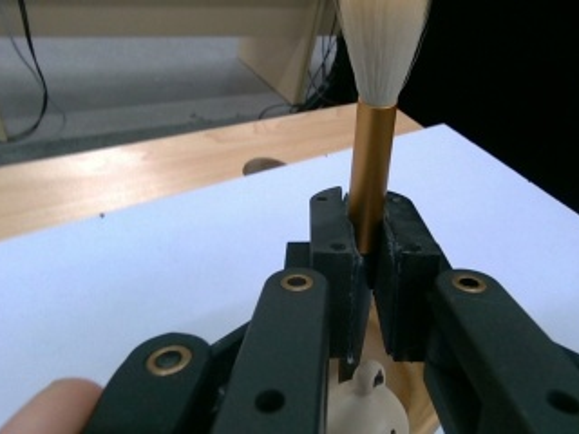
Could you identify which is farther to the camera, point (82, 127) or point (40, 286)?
point (82, 127)

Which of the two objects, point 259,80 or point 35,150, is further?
point 259,80

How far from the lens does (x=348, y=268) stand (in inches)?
3.17

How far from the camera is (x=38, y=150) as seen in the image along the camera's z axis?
135.6 cm

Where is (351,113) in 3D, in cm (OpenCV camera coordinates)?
(7.9, -13.1, 49.1)

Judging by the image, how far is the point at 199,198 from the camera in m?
0.300

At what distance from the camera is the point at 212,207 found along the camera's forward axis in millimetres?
296

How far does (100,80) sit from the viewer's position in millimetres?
1757

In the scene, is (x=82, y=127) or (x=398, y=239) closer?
(x=398, y=239)

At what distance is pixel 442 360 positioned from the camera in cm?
7.3

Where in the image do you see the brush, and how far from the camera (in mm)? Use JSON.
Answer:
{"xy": [371, 170], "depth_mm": 88}

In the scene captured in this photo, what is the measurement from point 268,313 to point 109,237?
0.726ft

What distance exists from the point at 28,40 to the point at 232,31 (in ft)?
2.192

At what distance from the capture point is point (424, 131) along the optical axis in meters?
0.451

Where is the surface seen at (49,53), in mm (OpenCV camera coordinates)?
(-1078, -740, 1845)

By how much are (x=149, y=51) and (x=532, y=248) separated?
2.132 meters

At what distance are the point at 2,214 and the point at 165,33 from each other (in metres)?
1.302

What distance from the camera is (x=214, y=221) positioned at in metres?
0.285
